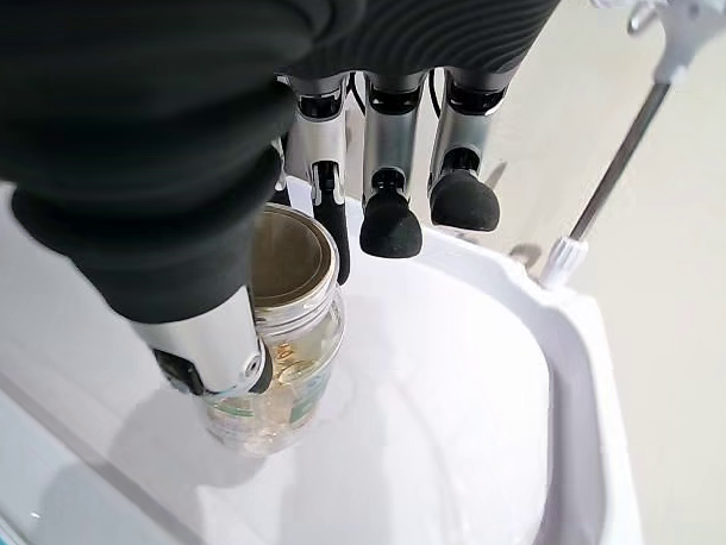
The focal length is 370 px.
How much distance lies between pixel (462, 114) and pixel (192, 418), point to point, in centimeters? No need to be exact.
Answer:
Roughly 25 centimeters
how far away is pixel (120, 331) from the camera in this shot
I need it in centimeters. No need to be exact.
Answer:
Roughly 30 centimeters
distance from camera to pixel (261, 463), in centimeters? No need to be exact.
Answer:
Roughly 23 centimeters
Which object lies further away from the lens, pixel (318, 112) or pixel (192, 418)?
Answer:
Pixel (192, 418)
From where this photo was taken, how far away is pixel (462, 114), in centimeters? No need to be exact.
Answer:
Roughly 12 centimeters
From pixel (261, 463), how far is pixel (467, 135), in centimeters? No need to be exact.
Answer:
Roughly 22 centimeters
